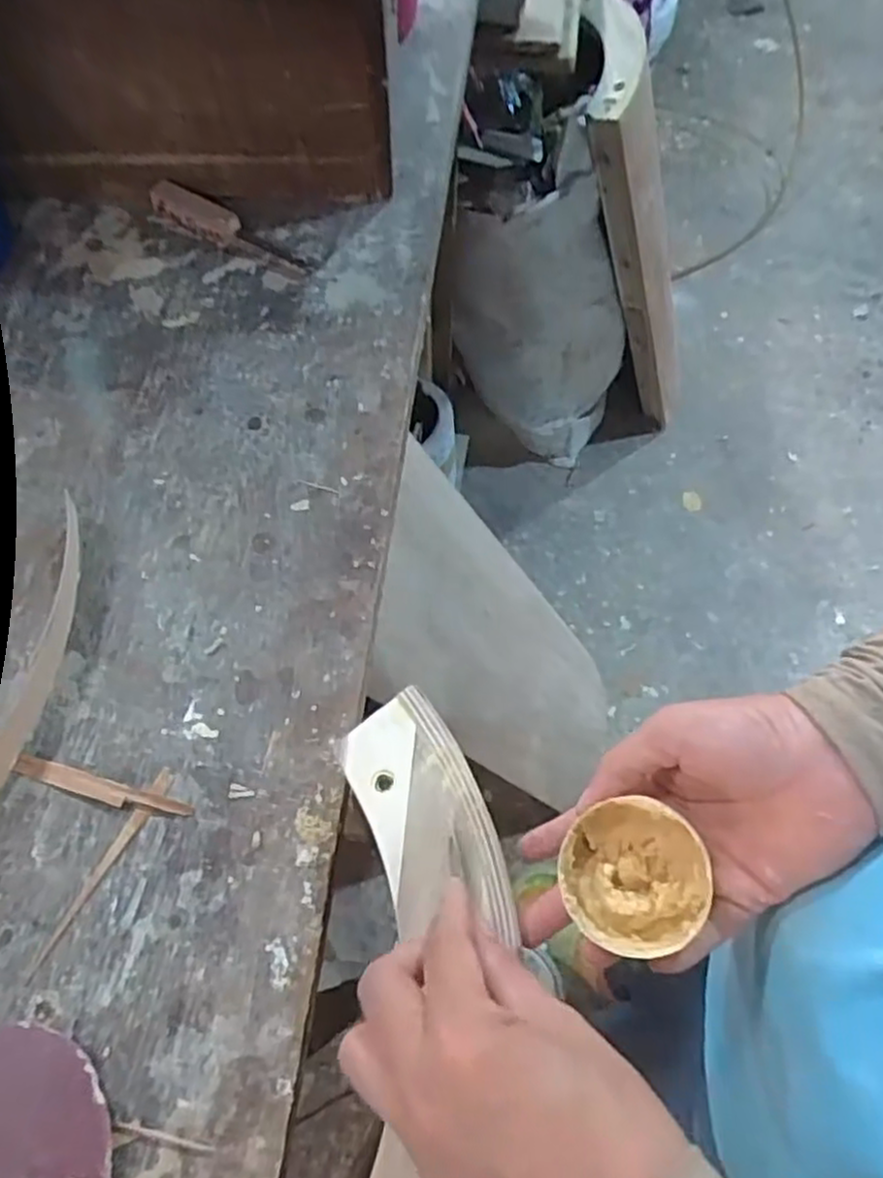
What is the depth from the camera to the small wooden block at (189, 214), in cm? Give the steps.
Edge pixels: (150, 190), (239, 234)
Real size across the view: about 7.8 cm
Size in pixels = sqrt((239 - 150)^2 + (234 - 190)^2) = 99 px
Focal length: about 730 px
Depth = focal length * real size / size in pixels = 730 * 7.8 / 99 = 57.5 cm
